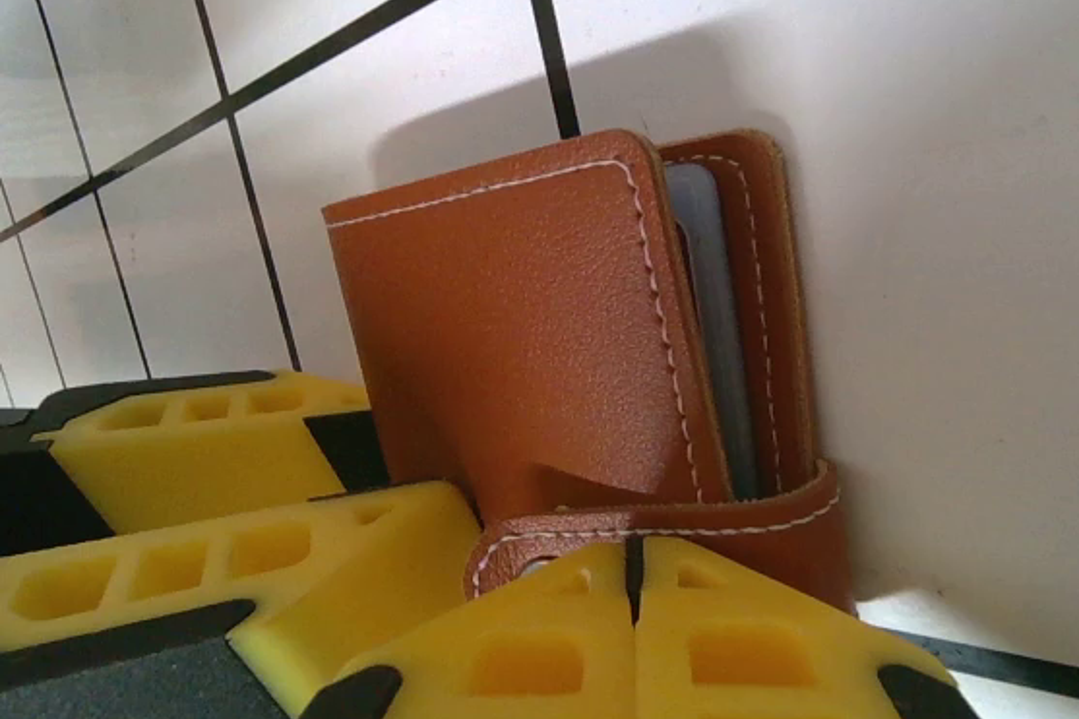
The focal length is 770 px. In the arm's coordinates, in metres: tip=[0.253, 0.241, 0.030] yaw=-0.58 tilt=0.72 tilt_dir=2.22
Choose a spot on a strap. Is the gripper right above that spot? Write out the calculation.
Strap: pixel (659, 524)
Going straight down, the gripper lands at: (726, 517)
Error right in the image ≈ 0.003 m
Error up in the image ≈ 0.009 m
Image right, in the arm's axes = (cos(yaw), sin(yaw)) = (cos(-0.58), sin(-0.58)) = (0.836, -0.548)
Image up, in the arm's axes = (-sin(yaw), cos(yaw)) = (0.548, 0.836)
Move = error right × image right + error up × image up = 0.003 × (0.836, -0.548) + 0.009 × (0.548, 0.836) = (0.007, 0.006) m
Goal = tip + move = (0.253, 0.241) + (0.007, 0.006) = (0.260, 0.247) m
Distance to move = √(0.007² + 0.006²) = 0.009 m
Lined up (within 0.02 m)? 0.009 < 0.02, so yes
